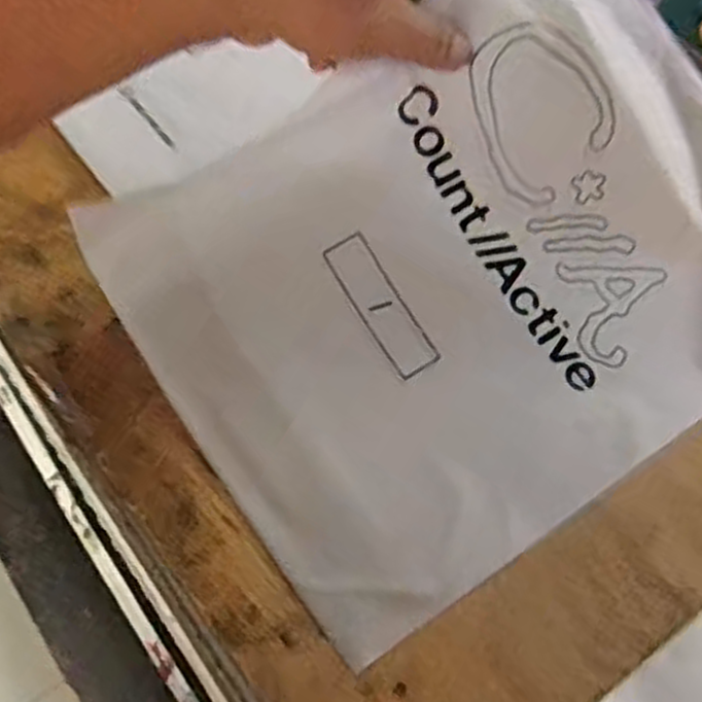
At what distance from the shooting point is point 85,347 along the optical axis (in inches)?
15.66

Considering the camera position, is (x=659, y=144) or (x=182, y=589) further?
(x=659, y=144)

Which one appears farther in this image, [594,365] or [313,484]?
[594,365]

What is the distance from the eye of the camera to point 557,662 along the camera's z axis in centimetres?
33.7

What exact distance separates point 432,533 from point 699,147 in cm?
26.4

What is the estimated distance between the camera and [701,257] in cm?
44.3

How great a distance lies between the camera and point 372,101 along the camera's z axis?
40.8 cm

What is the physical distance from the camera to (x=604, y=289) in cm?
43.4

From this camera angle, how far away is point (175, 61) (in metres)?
0.506

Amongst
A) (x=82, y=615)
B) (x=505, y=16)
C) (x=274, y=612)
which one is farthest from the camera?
(x=82, y=615)

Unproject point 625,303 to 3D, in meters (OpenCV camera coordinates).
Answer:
(0.144, -0.025, 0.434)

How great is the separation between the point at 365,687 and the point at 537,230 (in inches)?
9.58

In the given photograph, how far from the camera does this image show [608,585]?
35.8 cm

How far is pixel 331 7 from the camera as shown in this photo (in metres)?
0.367

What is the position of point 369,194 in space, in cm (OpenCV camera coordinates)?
(0.9, -8.0, 41.4)

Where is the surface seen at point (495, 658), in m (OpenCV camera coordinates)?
(0.059, 0.125, 0.335)

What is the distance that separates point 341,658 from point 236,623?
45 mm

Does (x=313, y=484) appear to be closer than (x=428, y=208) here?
Yes

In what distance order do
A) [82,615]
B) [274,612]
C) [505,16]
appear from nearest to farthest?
[274,612] < [505,16] < [82,615]

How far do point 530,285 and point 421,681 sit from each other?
0.204 meters

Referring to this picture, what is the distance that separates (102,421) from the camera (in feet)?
1.239

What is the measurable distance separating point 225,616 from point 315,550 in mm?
46

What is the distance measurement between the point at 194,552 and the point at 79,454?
7.6 centimetres
